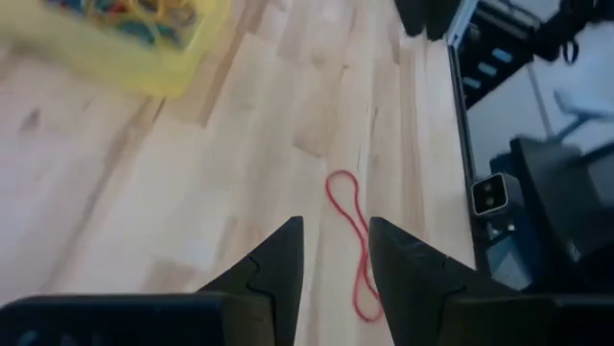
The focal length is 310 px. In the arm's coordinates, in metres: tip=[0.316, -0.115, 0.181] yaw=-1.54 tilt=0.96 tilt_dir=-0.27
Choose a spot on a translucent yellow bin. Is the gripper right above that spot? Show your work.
Translucent yellow bin: pixel (152, 70)
Spot straight below the gripper: (239, 305)
Error right in the image ≈ -0.106 m
Error up in the image ≈ 0.171 m
Image right, in the arm's axes = (cos(yaw), sin(yaw)) = (cos(-1.54), sin(-1.54)) = (0.031, -1.000)
Image up, in the arm's axes = (-sin(yaw), cos(yaw)) = (1.000, 0.031)
Move = error right × image right + error up × image up = -0.106 × (0.031, -1.000) + 0.171 × (1.000, 0.031) = (0.168, 0.111) m
Target = tip + move = (0.316, -0.115) + (0.168, 0.111) = (0.484, -0.004) m
Length of the move = √(0.168² + 0.111²) = 0.201 m
Lined up (within 0.02 m)? 0.201 ≥ 0.02, so no
